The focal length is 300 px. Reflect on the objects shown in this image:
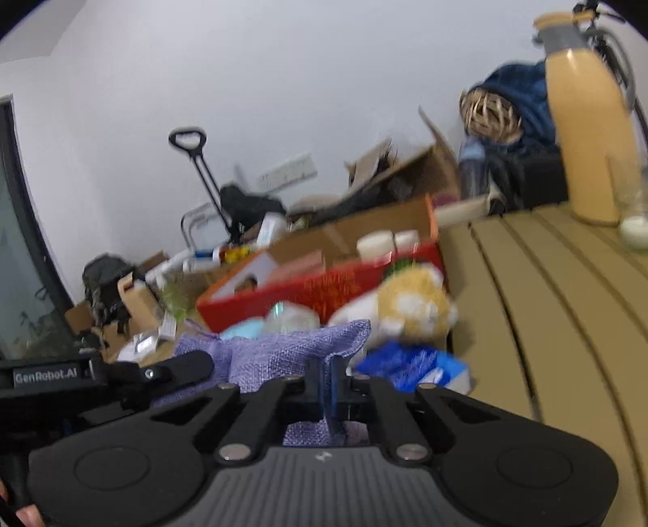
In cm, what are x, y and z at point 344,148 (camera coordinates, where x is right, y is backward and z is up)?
(6.8, -99.9, 52.3)

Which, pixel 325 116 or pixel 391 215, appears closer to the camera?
pixel 391 215

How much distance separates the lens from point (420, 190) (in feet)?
2.099

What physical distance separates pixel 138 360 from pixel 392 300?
0.528m

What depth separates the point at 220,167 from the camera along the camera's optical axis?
1.167 m

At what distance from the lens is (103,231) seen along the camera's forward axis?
1.533 metres

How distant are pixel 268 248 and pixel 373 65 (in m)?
0.788

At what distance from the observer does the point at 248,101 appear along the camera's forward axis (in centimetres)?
99.0

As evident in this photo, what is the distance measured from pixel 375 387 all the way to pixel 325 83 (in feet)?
3.651

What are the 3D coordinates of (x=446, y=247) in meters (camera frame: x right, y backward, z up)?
(0.180, -0.419, 0.068)

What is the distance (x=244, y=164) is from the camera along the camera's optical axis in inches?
44.65

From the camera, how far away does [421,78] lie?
790mm

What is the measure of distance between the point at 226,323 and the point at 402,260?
24.2cm

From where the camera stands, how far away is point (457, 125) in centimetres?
83.5

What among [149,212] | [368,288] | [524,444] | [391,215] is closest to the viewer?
[524,444]

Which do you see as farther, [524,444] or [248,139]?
[248,139]

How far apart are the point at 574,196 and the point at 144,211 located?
5.718 feet

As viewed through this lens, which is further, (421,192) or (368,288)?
(421,192)

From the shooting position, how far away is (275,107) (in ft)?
3.220

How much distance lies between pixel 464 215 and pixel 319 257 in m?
0.281

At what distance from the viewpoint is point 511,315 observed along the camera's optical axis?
23.4cm

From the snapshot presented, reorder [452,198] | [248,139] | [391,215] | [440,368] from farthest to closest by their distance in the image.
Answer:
[248,139], [452,198], [391,215], [440,368]

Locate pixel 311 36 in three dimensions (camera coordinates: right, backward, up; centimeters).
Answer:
(-5.2, -80.1, 93.5)
